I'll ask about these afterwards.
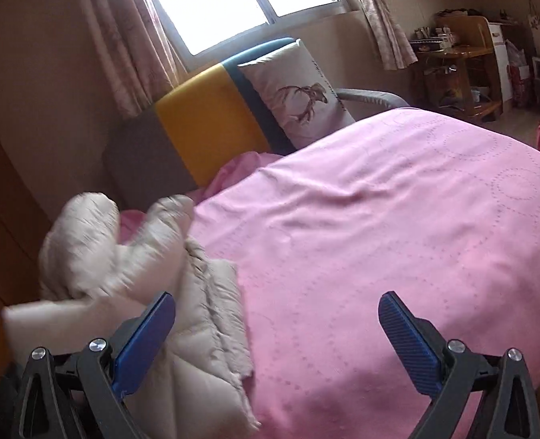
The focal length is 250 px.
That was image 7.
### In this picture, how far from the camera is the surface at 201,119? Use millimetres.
1030

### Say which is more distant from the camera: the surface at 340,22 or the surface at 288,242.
surface at 340,22

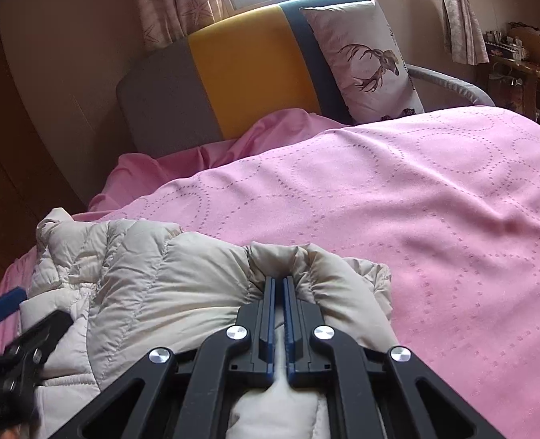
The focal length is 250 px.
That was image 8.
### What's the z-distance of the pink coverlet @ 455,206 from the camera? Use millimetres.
187

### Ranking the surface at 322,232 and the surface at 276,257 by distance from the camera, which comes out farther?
surface at 322,232

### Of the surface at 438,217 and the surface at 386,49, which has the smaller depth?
surface at 438,217

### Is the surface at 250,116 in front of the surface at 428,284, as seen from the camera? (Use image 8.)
nope

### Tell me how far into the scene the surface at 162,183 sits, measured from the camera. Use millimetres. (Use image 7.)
1088

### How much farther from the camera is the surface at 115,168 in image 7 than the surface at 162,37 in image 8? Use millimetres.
248

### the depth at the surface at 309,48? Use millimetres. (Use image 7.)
1204

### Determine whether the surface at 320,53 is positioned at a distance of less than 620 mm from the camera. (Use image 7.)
nope

